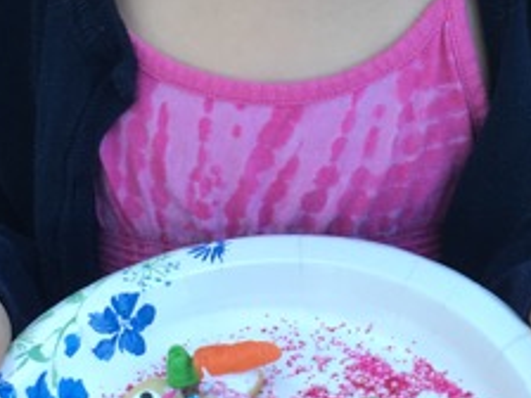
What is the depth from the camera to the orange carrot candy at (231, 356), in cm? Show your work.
Edge pixels: (194, 363), (280, 352)
Physical size parallel to the image plane ~ 3.0 cm
Size in pixels = sqrt((280 - 194)**2 + (363 - 352)**2) = 87 px
Focal length ~ 1300 px
Distance = focal length * physical size / size in pixels = 1300 * 3.0 / 87 = 44.8 cm
